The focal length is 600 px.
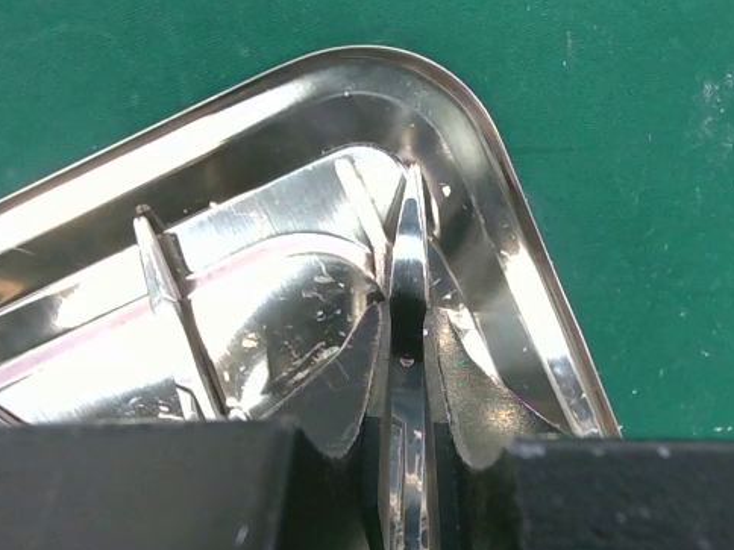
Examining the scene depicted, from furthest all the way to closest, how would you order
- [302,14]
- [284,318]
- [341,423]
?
[284,318] > [302,14] > [341,423]

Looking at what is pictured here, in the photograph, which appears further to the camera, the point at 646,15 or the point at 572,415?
the point at 572,415

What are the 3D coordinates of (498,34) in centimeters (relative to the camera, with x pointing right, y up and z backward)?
(3.0, 5.5, -13.2)

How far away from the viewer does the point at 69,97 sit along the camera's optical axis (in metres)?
0.135

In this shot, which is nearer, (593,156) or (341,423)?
(341,423)

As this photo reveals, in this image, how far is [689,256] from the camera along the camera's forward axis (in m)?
0.150

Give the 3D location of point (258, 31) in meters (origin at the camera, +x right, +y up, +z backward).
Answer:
(-0.024, 0.054, -0.131)

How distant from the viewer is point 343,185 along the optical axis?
5.47 inches

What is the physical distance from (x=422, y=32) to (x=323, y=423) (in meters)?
0.092

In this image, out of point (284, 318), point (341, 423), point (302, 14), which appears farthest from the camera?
point (284, 318)

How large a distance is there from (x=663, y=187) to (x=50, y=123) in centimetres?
14.6

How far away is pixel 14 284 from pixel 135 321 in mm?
29

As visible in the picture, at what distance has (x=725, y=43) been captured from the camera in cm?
13.3

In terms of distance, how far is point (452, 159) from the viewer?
0.138 m

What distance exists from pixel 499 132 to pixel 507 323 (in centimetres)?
4.8

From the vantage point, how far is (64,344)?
0.152 meters

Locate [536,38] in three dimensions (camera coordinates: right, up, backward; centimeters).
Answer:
(3.9, 5.4, -13.2)

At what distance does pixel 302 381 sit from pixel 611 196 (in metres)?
0.091

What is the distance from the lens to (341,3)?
129 mm

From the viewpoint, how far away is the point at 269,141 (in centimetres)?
13.6

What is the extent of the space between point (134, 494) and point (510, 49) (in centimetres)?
12.7

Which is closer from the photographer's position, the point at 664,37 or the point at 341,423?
the point at 341,423

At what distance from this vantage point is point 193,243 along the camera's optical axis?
144 mm
